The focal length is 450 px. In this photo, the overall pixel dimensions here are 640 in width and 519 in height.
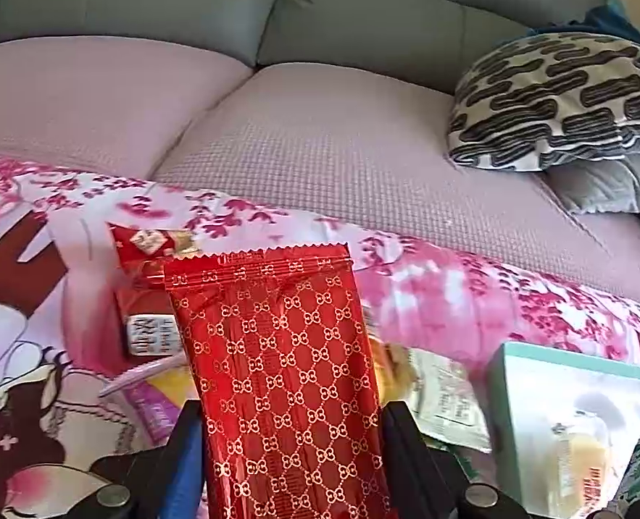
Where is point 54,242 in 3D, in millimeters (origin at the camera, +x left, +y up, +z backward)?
(206, 17, -304)

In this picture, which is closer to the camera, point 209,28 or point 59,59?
point 59,59

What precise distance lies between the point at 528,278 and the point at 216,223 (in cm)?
29.6

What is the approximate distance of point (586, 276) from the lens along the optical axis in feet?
1.451

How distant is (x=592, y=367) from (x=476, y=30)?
777 millimetres

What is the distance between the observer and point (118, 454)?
205 millimetres

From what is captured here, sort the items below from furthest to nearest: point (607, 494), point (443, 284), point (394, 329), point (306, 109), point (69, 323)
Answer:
1. point (306, 109)
2. point (443, 284)
3. point (394, 329)
4. point (69, 323)
5. point (607, 494)

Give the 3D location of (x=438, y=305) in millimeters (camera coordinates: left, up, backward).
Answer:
(-95, -36, -347)

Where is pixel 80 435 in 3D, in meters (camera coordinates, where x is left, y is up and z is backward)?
(0.132, -0.096, -0.207)

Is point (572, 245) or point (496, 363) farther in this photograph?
point (572, 245)

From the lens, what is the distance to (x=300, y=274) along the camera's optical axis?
5.26 inches

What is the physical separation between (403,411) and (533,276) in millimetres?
358

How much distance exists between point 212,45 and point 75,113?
16.94 inches

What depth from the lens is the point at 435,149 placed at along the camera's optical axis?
550 mm

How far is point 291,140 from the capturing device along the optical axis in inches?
20.12

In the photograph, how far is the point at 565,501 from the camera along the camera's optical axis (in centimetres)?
18.3

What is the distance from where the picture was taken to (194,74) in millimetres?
723

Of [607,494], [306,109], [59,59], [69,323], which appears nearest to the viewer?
[607,494]

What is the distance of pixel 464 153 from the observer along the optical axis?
530mm

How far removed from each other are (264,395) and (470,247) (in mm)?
372

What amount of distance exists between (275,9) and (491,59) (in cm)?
48.5

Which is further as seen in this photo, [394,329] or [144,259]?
[394,329]

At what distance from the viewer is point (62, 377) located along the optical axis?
0.227m
